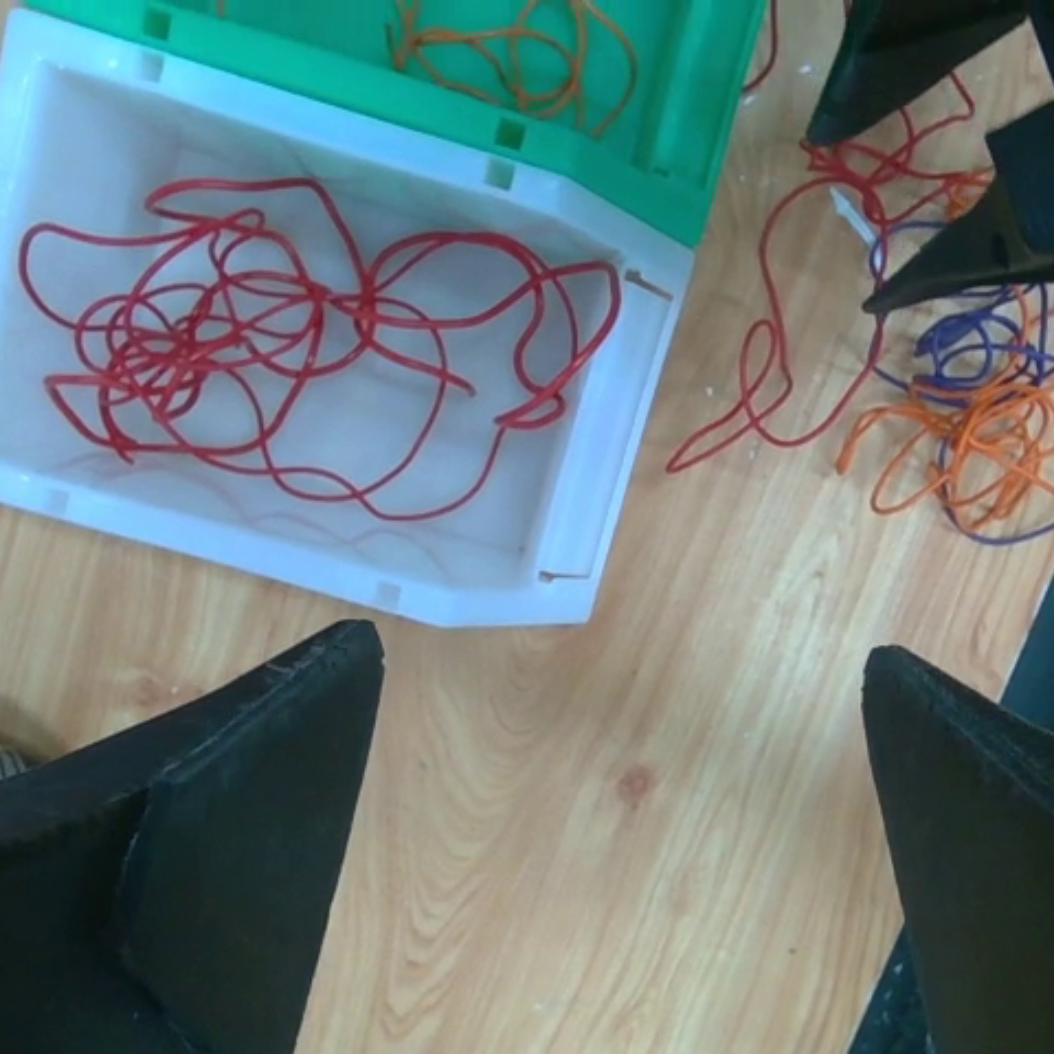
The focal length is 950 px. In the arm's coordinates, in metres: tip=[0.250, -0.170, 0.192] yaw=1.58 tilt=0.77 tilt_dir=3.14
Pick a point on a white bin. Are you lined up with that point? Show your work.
White bin: pixel (117, 119)
Where the gripper would land if lowered straight down: (617, 544)
Offset right in the picture ≈ -0.137 m
Offset up in the picture ≈ 0.116 m
Picture right, in the arm's axes = (cos(yaw), sin(yaw)) = (cos(1.58), sin(1.58)) = (-0.009, 1.000)
Picture up, in the arm's axes = (-sin(yaw), cos(yaw)) = (-1.000, -0.009)
Move = offset right × picture right + offset up × picture up = -0.137 × (-0.009, 1.000) + 0.116 × (-1.000, -0.009) = (-0.115, -0.138) m
Goal = tip + move = (0.250, -0.170) + (-0.115, -0.138) = (0.135, -0.308) m
Distance to move = √((-0.115)² + (-0.138)²) = 0.180 m
Lined up (within 0.02 m)? 0.180 ≥ 0.02, so no
